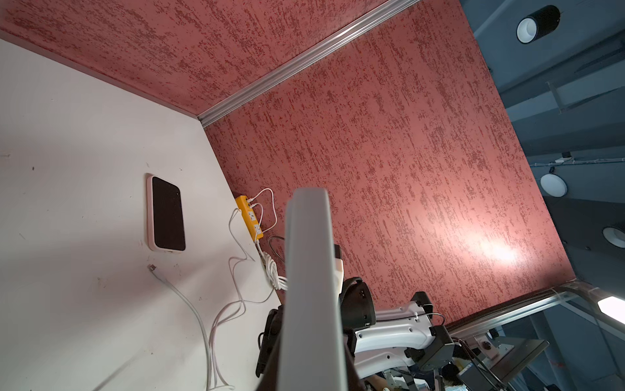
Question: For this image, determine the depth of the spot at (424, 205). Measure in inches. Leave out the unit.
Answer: 30.4

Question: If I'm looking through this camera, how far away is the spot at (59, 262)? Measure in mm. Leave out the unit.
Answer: 264

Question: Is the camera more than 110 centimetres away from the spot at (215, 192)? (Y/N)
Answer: N

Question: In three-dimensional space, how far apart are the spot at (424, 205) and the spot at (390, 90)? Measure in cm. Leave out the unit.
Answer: 38.7

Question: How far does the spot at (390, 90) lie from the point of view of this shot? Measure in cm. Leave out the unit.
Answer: 75.6

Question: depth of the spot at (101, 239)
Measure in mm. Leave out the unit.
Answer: 318

